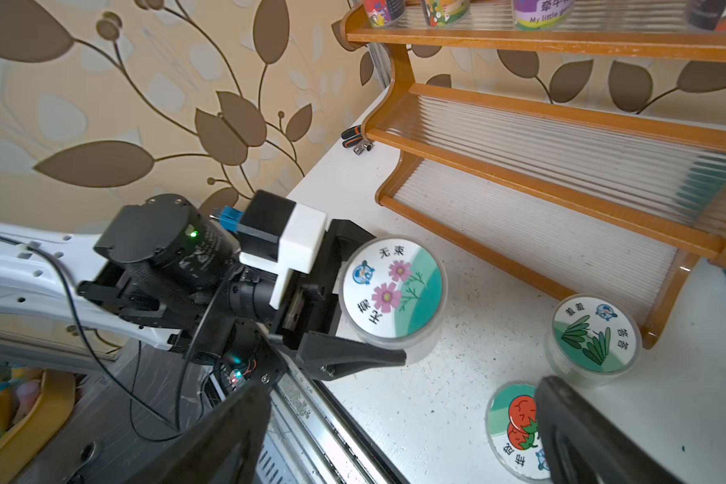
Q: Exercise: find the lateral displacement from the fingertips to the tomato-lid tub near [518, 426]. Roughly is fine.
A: Right by 12 cm.
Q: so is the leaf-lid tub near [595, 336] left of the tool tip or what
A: No.
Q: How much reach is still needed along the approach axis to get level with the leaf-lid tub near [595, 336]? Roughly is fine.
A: 16 cm.
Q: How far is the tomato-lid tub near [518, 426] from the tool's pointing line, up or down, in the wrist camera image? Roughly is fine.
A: Down by 19 cm.
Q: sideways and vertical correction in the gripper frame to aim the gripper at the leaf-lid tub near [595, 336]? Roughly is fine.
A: Right by 21 cm, down by 13 cm.
